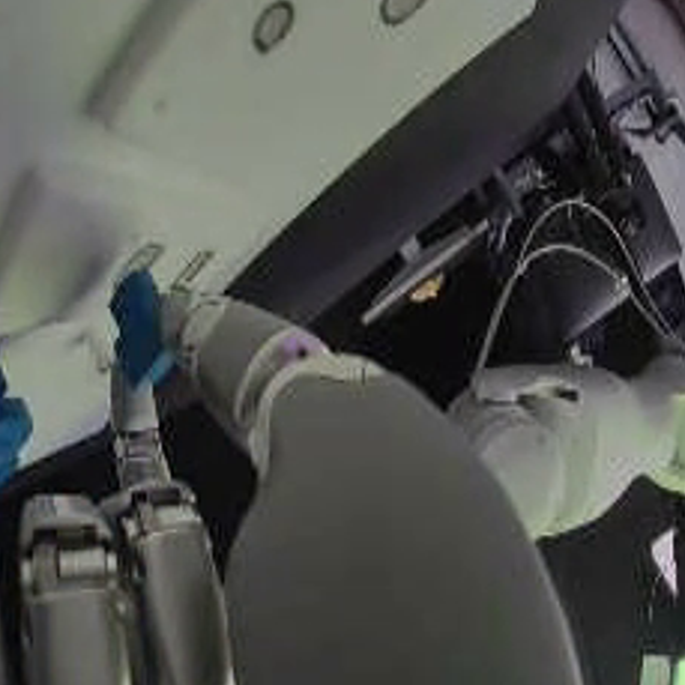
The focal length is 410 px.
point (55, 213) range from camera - 9 cm
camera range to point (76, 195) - 9 cm
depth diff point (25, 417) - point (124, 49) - 8 cm
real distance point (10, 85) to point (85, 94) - 2 cm
